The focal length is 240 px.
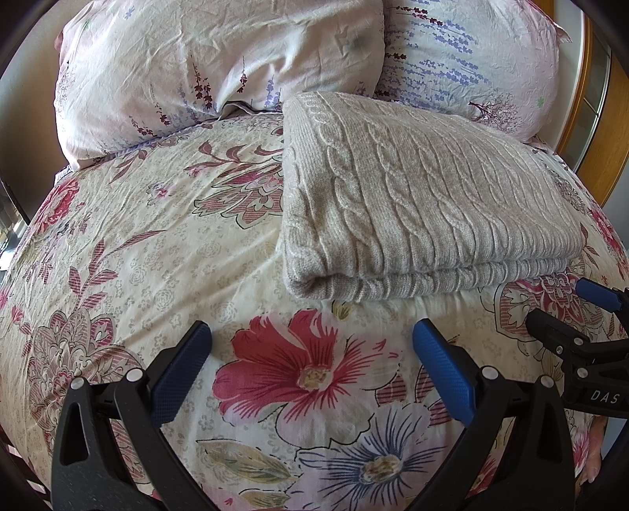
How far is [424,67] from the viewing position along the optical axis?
239 mm

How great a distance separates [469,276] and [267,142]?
22.3 centimetres

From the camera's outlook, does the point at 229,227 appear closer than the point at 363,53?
Yes

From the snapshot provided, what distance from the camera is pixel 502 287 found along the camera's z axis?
0.124 metres

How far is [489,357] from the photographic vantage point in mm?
95

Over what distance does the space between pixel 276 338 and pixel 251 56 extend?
0.944 ft

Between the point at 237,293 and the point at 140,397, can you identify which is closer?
the point at 140,397

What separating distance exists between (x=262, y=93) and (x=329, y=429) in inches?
12.75

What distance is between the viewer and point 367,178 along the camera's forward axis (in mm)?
116

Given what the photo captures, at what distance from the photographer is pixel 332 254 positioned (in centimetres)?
9.8

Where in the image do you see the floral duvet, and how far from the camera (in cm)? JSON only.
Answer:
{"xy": [157, 244], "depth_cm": 14.1}

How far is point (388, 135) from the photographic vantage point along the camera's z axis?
0.125 m

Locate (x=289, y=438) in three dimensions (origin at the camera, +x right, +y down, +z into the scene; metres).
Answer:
(-0.009, 0.074, 0.077)

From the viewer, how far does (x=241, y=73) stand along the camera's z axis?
21.2cm

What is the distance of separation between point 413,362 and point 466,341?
0.035 meters

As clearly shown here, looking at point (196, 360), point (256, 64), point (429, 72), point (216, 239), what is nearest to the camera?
point (196, 360)

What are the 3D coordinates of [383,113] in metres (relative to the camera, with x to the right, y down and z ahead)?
(0.054, -0.108, 0.155)

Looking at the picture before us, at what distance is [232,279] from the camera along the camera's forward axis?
4.95 inches
